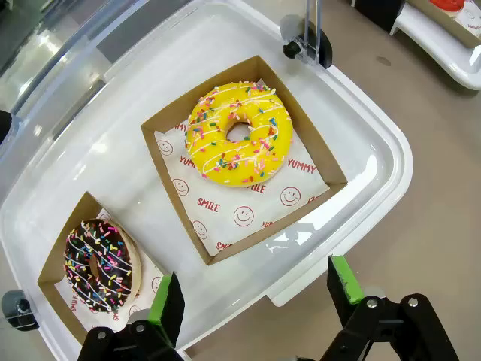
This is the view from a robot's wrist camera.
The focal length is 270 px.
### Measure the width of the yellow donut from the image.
0.087 metres.

